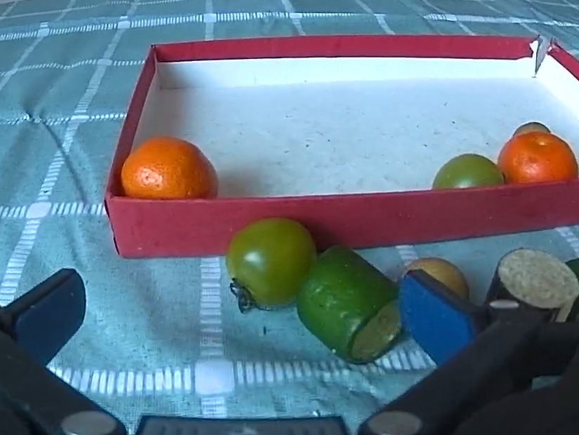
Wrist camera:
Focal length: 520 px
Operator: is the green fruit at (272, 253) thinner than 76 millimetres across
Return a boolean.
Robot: True
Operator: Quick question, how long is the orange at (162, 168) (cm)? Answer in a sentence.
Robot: The true length of the orange at (162, 168), not its pixel size, is 4.0 centimetres.
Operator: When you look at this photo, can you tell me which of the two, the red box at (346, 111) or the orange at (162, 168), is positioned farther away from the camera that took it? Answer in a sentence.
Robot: Of the red box at (346, 111) and the orange at (162, 168), the camera is farther from the red box.
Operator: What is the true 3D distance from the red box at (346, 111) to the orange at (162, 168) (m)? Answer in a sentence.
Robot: Between the red box at (346, 111) and the orange at (162, 168), the distance is 0.162 metres.
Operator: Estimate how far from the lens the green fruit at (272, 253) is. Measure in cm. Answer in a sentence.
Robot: The green fruit at (272, 253) is at a depth of 19.0 centimetres.
